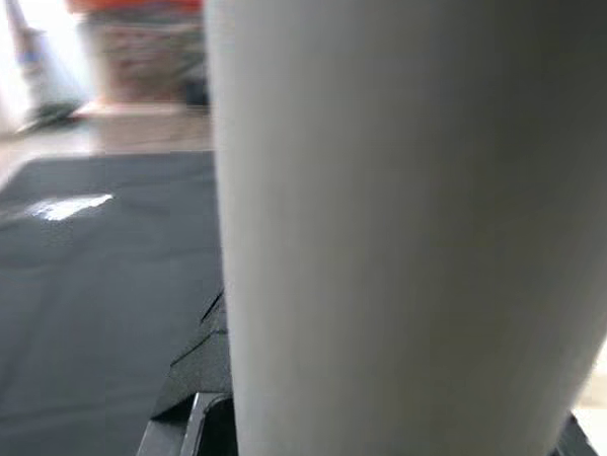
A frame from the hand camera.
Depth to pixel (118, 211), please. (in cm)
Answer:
53.1 centimetres
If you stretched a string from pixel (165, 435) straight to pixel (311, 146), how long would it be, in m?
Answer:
0.049 metres
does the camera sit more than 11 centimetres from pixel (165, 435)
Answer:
nope
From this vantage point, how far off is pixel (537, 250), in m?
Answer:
0.045 metres
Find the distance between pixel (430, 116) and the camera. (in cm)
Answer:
4.0 centimetres
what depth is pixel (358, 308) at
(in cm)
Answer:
5.0 centimetres
